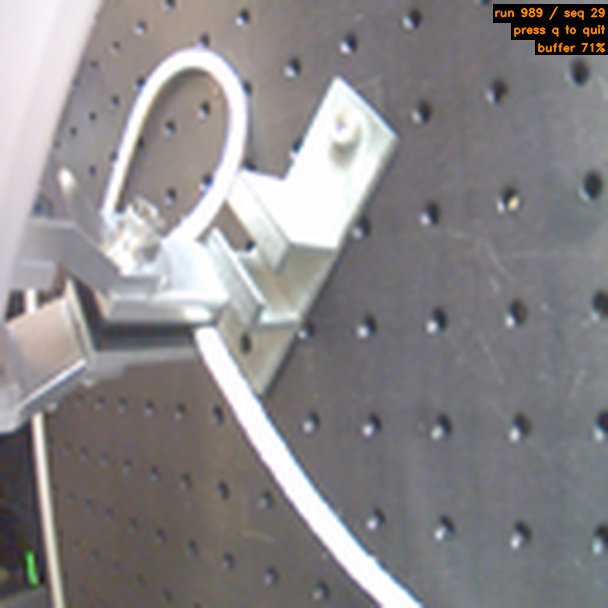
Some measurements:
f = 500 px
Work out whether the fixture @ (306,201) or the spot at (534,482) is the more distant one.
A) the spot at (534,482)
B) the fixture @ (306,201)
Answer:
B
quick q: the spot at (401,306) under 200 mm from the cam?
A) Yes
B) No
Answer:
A
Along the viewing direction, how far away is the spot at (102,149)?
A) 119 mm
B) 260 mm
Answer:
B
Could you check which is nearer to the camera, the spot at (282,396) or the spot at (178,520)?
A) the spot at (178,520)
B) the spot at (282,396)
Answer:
B
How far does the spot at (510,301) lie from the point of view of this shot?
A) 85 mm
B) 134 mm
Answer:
B
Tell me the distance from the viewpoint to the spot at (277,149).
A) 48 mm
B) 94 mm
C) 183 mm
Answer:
C
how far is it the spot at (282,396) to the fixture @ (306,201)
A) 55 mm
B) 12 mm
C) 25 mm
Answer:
A
